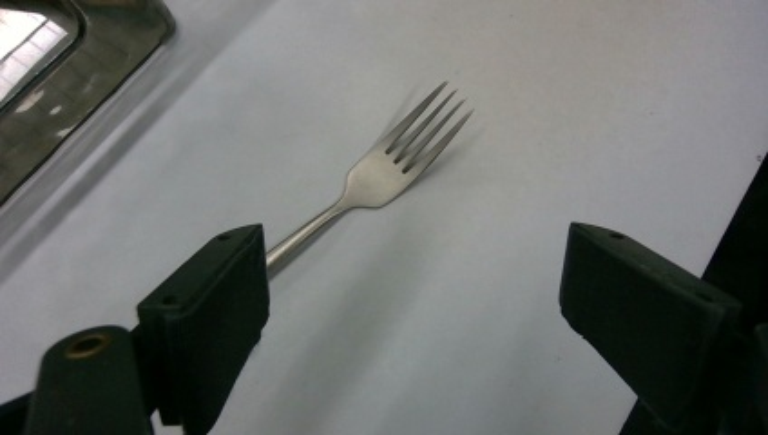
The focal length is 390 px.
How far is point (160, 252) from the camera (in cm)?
16.5
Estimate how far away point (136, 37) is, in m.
0.17
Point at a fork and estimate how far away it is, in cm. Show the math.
Pixel: (393, 164)
Edge pixels: (349, 170), (382, 203)
Span in pixels = sqrt((382 - 349)^2 + (203 - 170)^2) = 47 px
Actual span: about 2.1 cm
Depth = focal length * actual span / span in pixels = 390 * 2.1 / 47 = 17.4 cm
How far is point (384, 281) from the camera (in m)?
0.17
